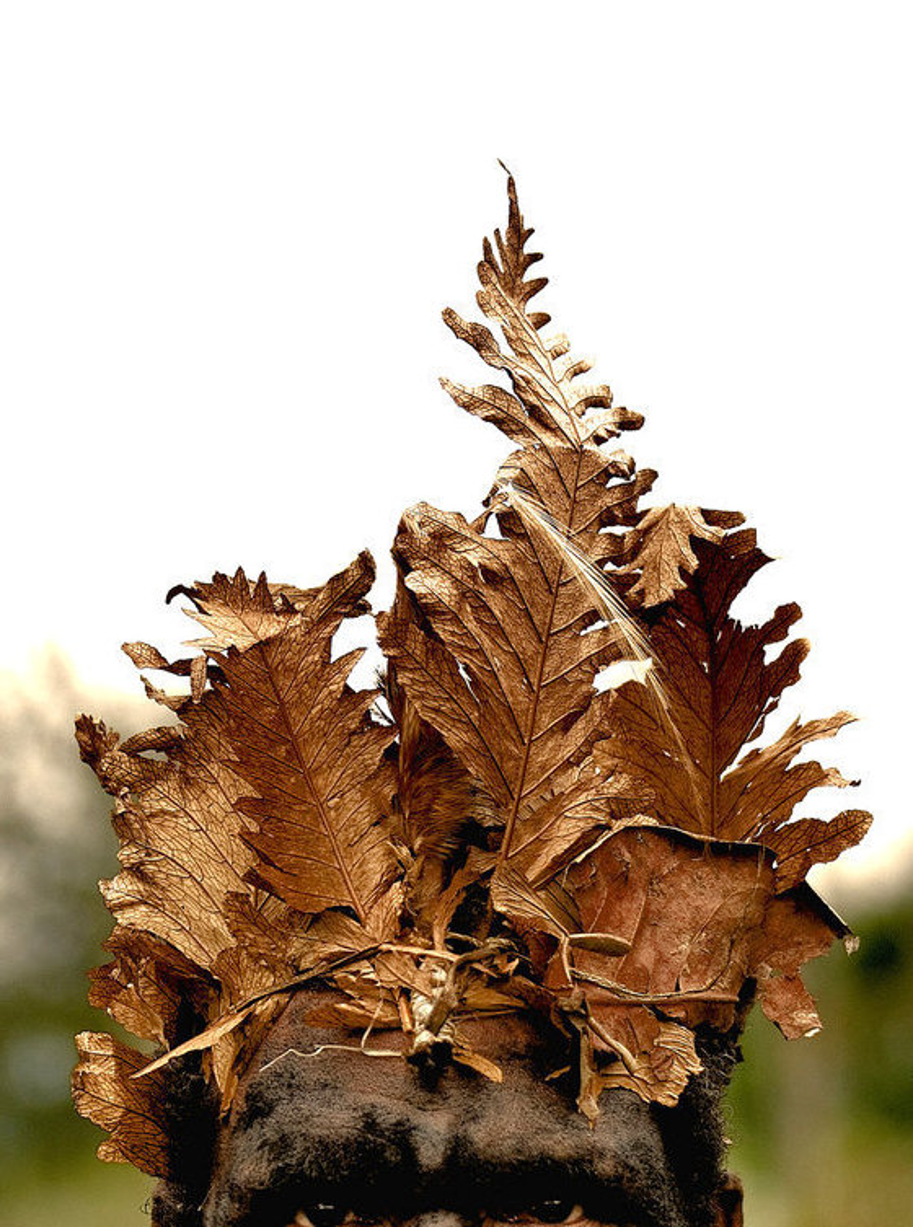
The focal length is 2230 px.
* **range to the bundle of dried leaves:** 25 in
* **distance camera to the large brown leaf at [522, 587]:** 24 in
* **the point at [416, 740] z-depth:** 25 in
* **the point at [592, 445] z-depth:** 25 in
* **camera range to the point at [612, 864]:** 24 in
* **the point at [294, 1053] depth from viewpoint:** 24 in
